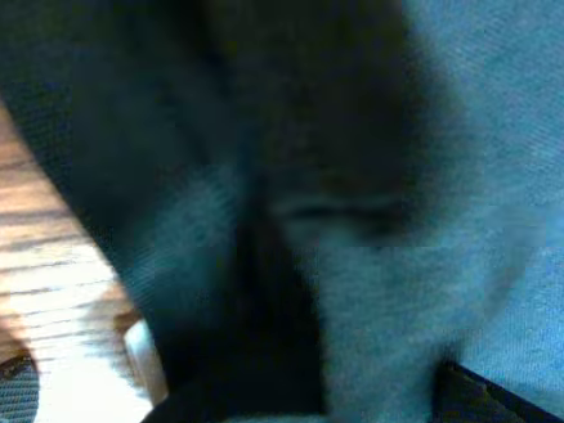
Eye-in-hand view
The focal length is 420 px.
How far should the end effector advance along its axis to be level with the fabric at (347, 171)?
0.5 centimeters
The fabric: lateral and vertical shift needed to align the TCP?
2.1 centimeters to the right, 4.8 centimeters up
